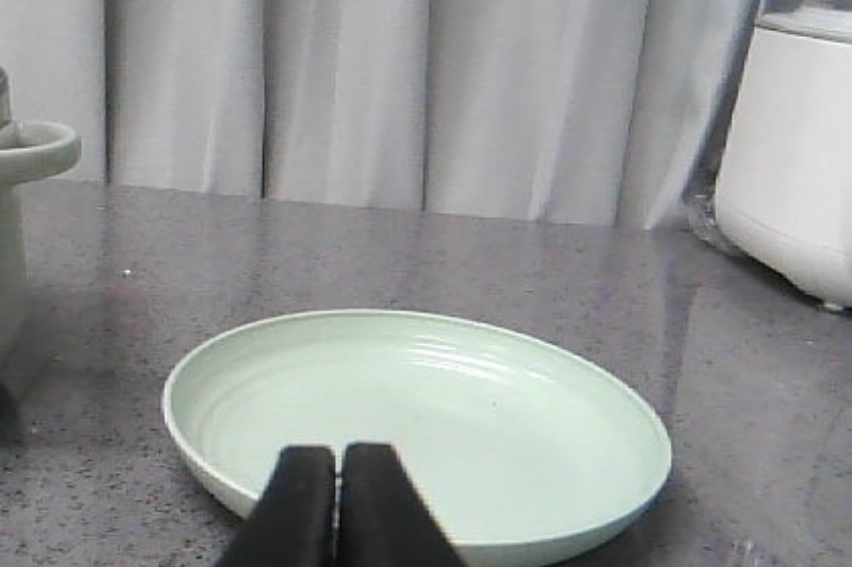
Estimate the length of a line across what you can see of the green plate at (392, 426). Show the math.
True size ≈ 19.5 cm
Edges: (171, 372), (659, 492)
Size in the image = √((659 - 171)² + (492 - 372)²) = 503 px
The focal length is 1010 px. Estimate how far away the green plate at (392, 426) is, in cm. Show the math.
Distance from the camera = focal length × true size / size in the image = 1010 × 19.5 / 503 = 39.2 cm
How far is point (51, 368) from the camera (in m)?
0.480
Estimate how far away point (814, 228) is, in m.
0.634
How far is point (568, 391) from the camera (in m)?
0.449
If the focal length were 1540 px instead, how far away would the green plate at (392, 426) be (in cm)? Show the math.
Distance from the camera = focal length × true size / size in the image = 1540 × 19.5 / 503 = 59.7 cm
